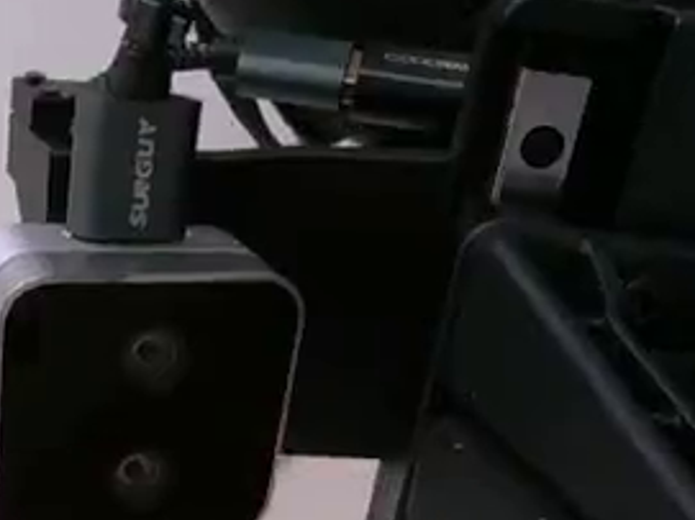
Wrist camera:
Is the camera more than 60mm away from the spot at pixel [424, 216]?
Yes.
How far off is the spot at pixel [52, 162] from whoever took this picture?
138mm.
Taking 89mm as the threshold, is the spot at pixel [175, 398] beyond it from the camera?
Yes.
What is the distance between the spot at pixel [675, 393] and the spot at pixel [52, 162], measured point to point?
85mm.
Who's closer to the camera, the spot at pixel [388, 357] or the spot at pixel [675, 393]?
The spot at pixel [675, 393].
